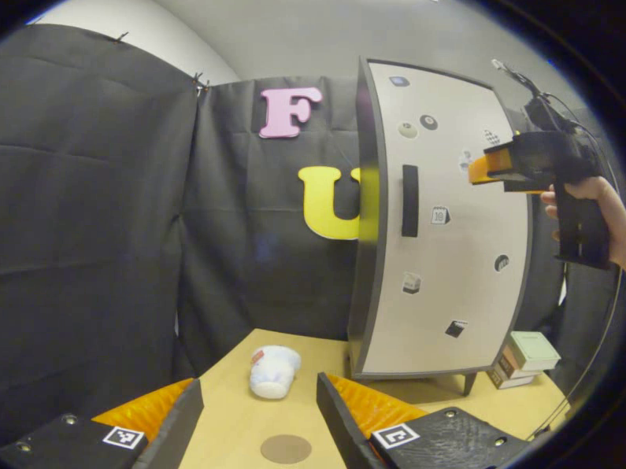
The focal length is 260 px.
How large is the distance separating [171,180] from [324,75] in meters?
0.905

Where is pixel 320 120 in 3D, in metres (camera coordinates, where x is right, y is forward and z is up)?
(0.053, 0.972, 0.550)

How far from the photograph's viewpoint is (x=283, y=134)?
97.2cm

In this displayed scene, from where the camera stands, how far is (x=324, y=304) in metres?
0.917

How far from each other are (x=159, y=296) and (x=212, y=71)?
6.293 feet

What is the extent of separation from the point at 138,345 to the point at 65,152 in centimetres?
83.6

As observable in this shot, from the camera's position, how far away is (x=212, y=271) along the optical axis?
0.949 m

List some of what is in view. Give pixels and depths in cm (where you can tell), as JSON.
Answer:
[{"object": "white cup", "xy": [272, 371], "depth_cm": 53.5}, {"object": "pale cabinet", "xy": [450, 282], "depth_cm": 45.6}, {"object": "wooden table", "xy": [237, 431], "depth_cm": 36.7}, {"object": "round brown coaster", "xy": [285, 448]}]

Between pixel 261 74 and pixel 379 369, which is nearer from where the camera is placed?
pixel 379 369

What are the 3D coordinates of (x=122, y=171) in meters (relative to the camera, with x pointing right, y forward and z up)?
(-0.647, 0.671, 0.272)

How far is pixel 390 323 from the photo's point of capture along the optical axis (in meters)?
0.462

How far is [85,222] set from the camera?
0.540m

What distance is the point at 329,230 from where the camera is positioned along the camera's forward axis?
0.907 meters

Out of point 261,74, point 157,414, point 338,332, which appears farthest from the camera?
point 261,74

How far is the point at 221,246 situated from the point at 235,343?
48.2 centimetres

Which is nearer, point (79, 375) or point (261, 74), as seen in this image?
point (79, 375)

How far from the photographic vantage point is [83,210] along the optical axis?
1.746 feet

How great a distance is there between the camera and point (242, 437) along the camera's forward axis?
1.143 feet
